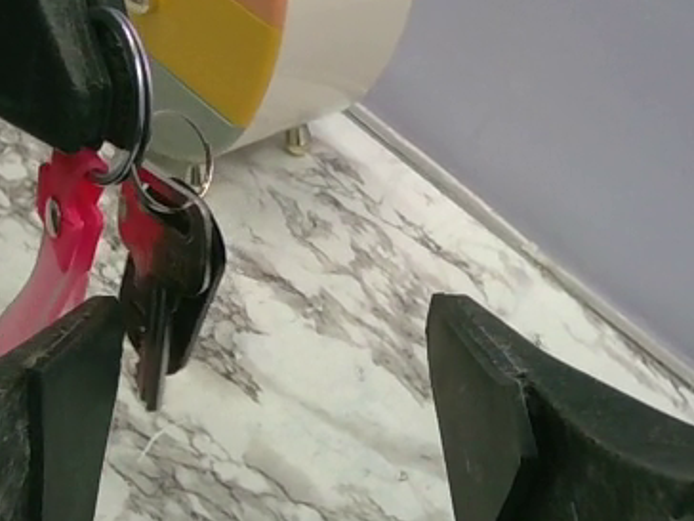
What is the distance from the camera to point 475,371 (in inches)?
4.45

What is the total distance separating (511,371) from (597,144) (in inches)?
24.34

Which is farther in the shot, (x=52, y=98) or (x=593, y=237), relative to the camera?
(x=593, y=237)

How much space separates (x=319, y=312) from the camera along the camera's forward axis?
1.842 ft

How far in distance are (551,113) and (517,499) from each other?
0.639 meters

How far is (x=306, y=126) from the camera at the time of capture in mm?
702

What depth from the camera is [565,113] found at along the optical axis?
0.682m

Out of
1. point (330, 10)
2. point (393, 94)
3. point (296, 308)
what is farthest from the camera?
point (393, 94)

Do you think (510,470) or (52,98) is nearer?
(510,470)

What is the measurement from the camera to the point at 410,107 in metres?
0.777

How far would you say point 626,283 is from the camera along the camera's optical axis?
0.707 m

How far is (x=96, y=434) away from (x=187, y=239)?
3.9 centimetres

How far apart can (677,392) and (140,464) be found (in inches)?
17.96

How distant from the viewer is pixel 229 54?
0.501 m

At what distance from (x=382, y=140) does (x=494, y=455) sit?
0.684 meters

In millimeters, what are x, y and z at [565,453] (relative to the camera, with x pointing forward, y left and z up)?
(81, -23, -20)

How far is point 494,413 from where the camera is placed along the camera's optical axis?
104mm

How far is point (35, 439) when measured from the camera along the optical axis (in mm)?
99

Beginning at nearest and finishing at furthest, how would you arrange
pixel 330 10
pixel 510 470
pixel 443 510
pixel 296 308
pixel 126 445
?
pixel 510 470 < pixel 126 445 < pixel 443 510 < pixel 330 10 < pixel 296 308

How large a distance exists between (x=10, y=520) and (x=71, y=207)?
5.9cm

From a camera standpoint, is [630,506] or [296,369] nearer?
[630,506]

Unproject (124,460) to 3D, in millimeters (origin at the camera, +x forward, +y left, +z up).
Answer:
(423, 125, -112)

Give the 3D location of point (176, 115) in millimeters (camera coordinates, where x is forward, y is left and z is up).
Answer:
(552, 128, 108)
